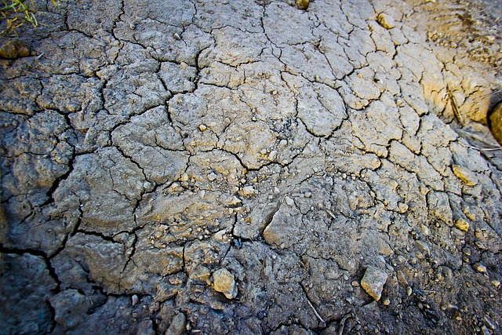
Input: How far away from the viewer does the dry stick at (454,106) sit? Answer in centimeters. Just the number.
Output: 72.4
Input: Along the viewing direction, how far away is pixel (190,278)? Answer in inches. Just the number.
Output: 16.2
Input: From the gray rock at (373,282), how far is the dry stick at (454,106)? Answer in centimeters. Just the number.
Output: 53.6
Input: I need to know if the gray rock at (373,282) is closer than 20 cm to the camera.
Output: No
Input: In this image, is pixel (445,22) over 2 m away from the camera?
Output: No
